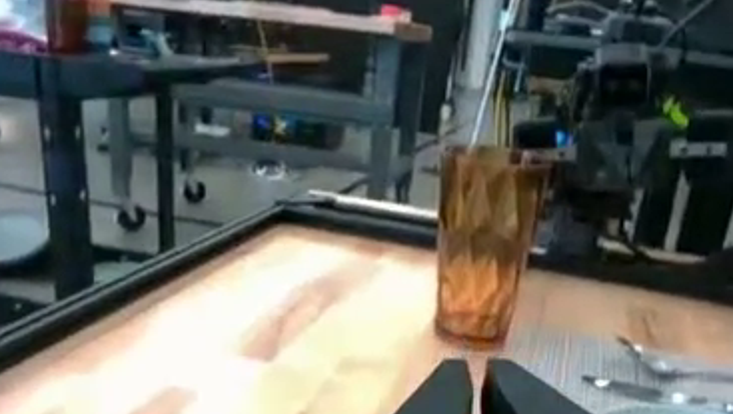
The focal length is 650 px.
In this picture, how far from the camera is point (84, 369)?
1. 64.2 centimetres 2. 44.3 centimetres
2
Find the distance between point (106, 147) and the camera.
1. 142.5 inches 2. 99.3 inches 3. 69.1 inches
1
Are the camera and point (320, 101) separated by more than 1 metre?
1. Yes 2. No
1
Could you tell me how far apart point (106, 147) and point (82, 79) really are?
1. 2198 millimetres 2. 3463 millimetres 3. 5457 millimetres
1
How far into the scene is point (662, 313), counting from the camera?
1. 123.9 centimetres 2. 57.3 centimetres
2
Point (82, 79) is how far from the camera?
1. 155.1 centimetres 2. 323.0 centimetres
1
